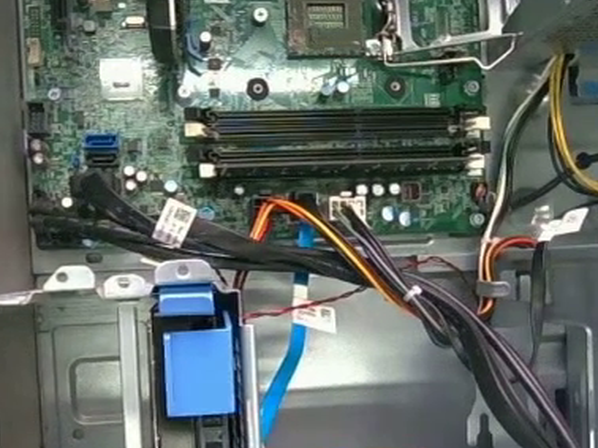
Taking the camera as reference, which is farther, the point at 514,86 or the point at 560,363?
the point at 514,86

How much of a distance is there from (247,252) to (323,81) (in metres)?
0.123

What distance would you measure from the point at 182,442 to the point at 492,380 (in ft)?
0.427

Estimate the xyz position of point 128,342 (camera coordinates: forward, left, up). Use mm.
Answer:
(187, 52, -36)

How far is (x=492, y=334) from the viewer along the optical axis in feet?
0.920

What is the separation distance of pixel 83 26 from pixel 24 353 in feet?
0.553

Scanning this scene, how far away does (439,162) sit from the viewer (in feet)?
1.108

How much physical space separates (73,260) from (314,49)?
17.0cm

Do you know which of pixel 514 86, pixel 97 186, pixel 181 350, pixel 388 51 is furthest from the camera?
pixel 514 86

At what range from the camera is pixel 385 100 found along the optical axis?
354 mm

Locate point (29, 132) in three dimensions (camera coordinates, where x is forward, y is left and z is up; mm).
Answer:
(309, 134, 46)

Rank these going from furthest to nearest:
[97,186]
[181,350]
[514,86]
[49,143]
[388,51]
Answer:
1. [514,86]
2. [388,51]
3. [49,143]
4. [97,186]
5. [181,350]

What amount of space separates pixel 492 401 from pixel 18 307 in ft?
0.715

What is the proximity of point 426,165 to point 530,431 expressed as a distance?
0.148m

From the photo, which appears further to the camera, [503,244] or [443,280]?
[443,280]

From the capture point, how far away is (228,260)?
10.68 inches

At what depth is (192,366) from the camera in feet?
0.614

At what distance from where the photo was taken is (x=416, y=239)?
1.163 feet

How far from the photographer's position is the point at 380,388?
0.360m

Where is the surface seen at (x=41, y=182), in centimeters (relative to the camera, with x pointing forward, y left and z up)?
(31.4, 13.1, 2.1)

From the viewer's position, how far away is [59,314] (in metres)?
0.326

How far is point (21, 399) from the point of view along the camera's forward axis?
0.906 ft

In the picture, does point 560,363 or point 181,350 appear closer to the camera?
point 181,350
